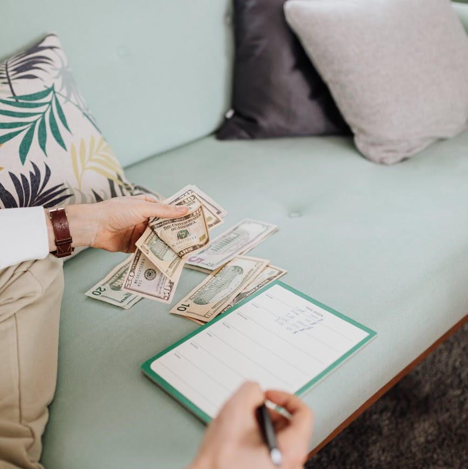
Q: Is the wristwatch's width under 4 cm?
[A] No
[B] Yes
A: B
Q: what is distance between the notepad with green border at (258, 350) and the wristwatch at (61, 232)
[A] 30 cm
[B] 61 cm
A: A
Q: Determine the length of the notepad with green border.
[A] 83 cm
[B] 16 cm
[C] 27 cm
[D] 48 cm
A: C
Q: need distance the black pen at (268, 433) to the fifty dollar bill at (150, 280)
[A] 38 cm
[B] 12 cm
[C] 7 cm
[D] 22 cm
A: A
